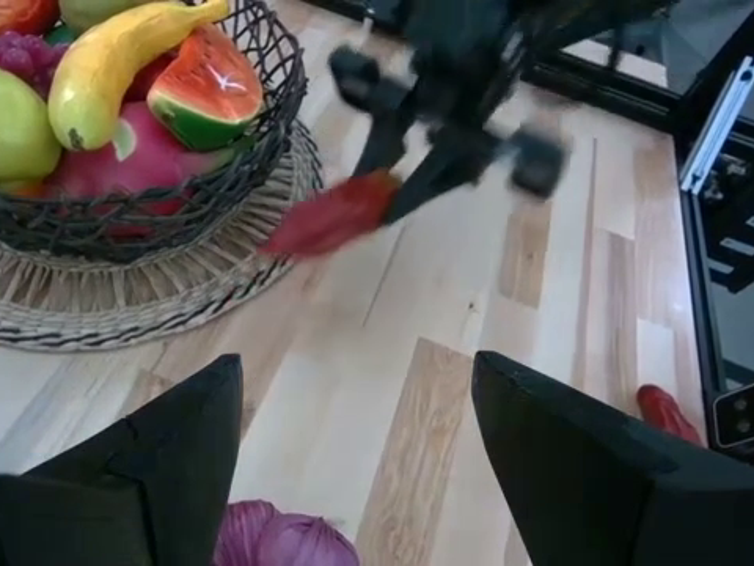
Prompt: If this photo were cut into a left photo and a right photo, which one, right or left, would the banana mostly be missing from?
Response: right

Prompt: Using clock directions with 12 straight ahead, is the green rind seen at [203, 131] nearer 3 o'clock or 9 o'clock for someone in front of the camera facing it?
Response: 3 o'clock

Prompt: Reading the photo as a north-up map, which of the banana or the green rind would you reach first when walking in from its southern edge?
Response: the green rind

